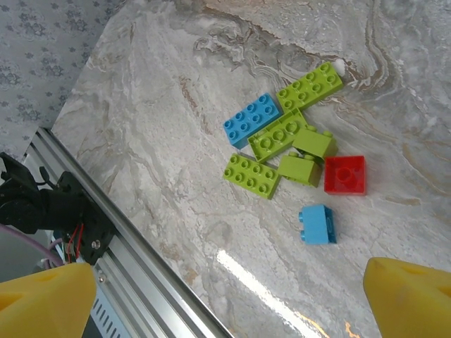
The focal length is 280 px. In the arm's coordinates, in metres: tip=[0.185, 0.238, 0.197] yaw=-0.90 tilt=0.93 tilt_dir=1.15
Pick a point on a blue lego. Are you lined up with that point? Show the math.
Blue lego: pixel (262, 112)
Going straight down, the gripper lands at: (339, 268)
Offset right in the picture ≈ -0.052 m
Offset up in the picture ≈ 0.161 m
Picture right, in the arm's axes = (cos(yaw), sin(yaw)) = (cos(-0.90), sin(-0.90)) = (0.622, -0.783)
Picture up, in the arm's axes = (-sin(yaw), cos(yaw)) = (0.783, 0.622)
Move = offset right × picture right + offset up × picture up = -0.052 × (0.622, -0.783) + 0.161 × (0.783, 0.622) = (0.094, 0.141) m
Target = tip + move = (0.185, 0.238) + (0.094, 0.141) = (0.279, 0.379) m
Distance to move = √(0.094² + 0.141²) = 0.169 m
Lined up (within 0.02 m)? 0.169 ≥ 0.02, so no
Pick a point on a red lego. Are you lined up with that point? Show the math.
Red lego: pixel (345, 175)
Going straight down, the gripper lands at: (339, 268)
Offset right in the picture ≈ 0.020 m
Offset up in the picture ≈ 0.076 m
Picture right, in the arm's axes = (cos(yaw), sin(yaw)) = (cos(-0.90), sin(-0.90)) = (0.622, -0.783)
Picture up, in the arm's axes = (-sin(yaw), cos(yaw)) = (0.783, 0.622)
Move = offset right × picture right + offset up × picture up = 0.020 × (0.622, -0.783) + 0.076 × (0.783, 0.622) = (0.072, 0.032) m
Target = tip + move = (0.185, 0.238) + (0.072, 0.032) = (0.257, 0.270) m
Distance to move = √(0.072² + 0.032²) = 0.079 m
Lined up (within 0.02 m)? 0.079 ≥ 0.02, so no
